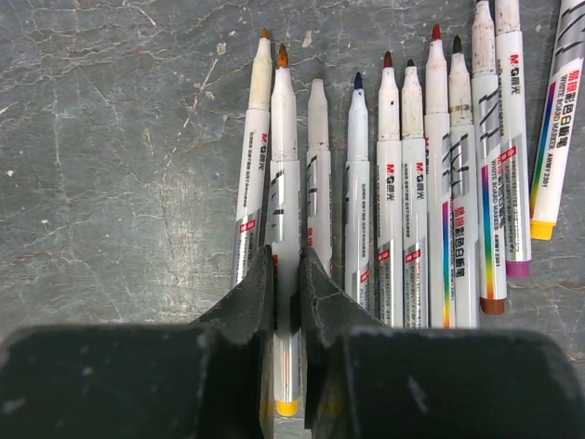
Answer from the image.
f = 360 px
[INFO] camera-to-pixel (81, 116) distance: 6.2 inches
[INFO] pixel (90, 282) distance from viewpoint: 6.5 inches
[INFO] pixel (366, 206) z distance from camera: 5.9 inches
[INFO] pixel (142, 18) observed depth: 6.0 inches
